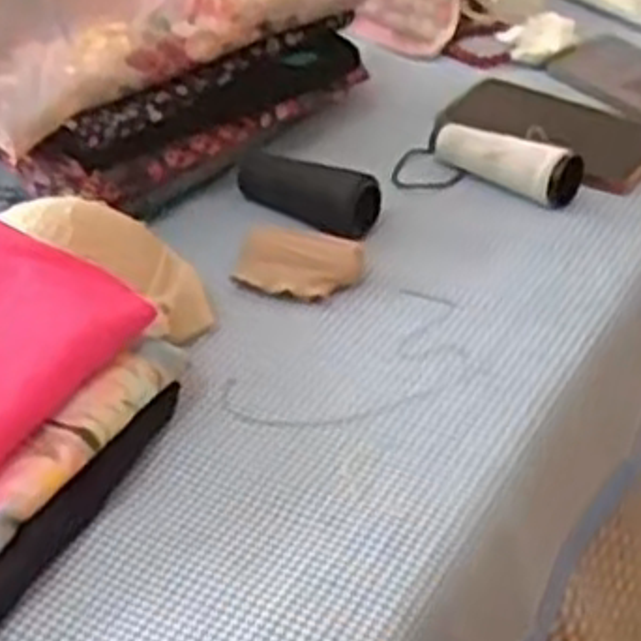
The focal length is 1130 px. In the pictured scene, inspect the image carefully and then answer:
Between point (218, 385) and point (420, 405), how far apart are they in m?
0.12

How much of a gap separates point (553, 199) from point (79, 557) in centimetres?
42.2

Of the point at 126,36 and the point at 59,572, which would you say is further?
the point at 126,36

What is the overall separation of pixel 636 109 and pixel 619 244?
0.17 m

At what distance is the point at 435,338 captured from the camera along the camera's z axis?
0.69 m

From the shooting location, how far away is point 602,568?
0.74 meters

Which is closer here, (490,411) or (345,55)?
(490,411)

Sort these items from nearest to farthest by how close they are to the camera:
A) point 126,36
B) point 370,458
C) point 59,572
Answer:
point 59,572
point 370,458
point 126,36

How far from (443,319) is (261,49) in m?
0.26

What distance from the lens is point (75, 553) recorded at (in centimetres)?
56.0

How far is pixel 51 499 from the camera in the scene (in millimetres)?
552

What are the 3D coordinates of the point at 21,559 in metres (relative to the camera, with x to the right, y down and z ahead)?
(-0.146, 0.116, 0.538)

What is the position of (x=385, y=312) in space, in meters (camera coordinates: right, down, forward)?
(0.040, -0.005, 0.710)

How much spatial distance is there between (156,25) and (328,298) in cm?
23.3

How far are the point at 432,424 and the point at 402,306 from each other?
0.10 meters

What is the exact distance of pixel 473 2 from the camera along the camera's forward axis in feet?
3.36

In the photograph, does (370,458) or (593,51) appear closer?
(370,458)

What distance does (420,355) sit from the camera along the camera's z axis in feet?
2.23

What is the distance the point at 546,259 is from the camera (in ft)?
2.51

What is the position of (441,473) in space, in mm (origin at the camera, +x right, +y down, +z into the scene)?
(65, 82, 604)

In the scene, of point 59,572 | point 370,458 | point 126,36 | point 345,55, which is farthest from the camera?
point 345,55

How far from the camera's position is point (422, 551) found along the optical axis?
0.56 metres

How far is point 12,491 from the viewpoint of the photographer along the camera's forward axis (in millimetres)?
548
